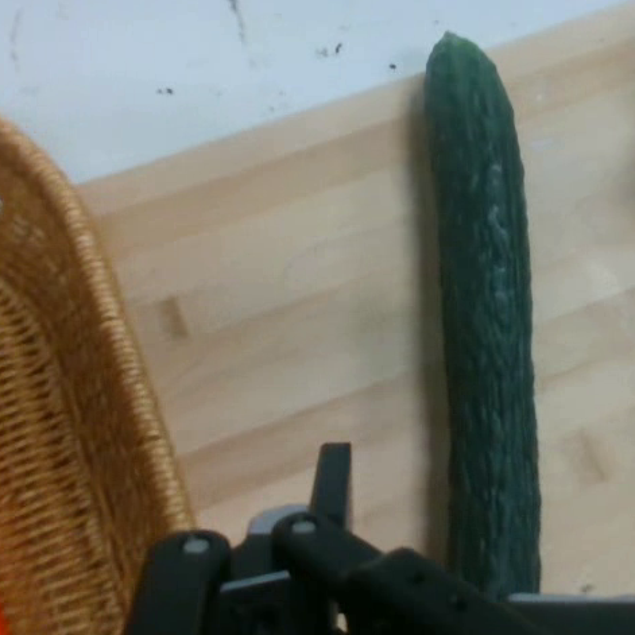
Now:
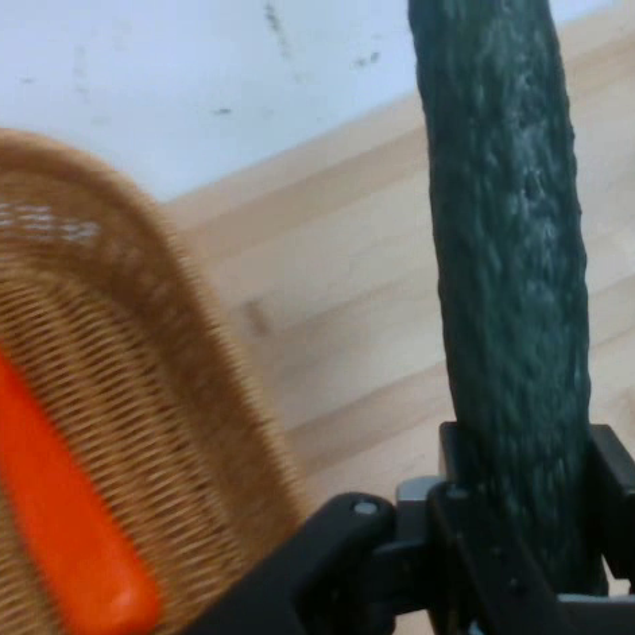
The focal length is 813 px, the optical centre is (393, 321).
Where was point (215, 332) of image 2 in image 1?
[107, 326]
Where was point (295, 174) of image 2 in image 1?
[233, 164]
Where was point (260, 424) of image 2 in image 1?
[147, 440]
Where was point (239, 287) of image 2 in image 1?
[156, 283]
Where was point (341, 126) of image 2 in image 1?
[289, 115]
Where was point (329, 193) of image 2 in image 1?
[269, 187]
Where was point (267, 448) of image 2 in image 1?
[155, 466]
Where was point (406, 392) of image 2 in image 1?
[335, 415]
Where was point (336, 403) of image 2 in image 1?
[254, 422]
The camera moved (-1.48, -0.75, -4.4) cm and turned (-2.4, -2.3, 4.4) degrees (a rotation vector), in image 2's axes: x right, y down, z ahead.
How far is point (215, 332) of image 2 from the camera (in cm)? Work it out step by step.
In image 1: (107, 326)
Lens distortion: small
Without the rotation = (107, 326) rotated by (2.4, 2.3, -4.4) degrees = (143, 313)
Disparity in x = 143 - 215 = -72 px
Pixels from centre = 143 - 393 = -250 px
Depth = (focal length * move right - pixels from centre * move ahead) / disparity = (813 * (-1.48) - (-250) * (-4.4)) / (-72) = (-1203.24 - 1100) / (-72) = -2303.24 / (-72) = 32.0 cm
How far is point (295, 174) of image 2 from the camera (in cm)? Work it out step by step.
In image 1: (233, 164)
Lens distortion: small
Without the rotation = (233, 164) rotated by (2.4, 2.3, -4.4) degrees = (253, 141)
Disparity in x = 253 - 295 = -42 px
Pixels from centre = 253 - 393 = -140 px
Depth = (focal length * move right - pixels from centre * move ahead) / disparity = (813 * (-1.48) - (-140) * (-4.4)) / (-42) = (-1203.24 - 616) / (-42) = -1819.24 / (-42) = 43.3 cm
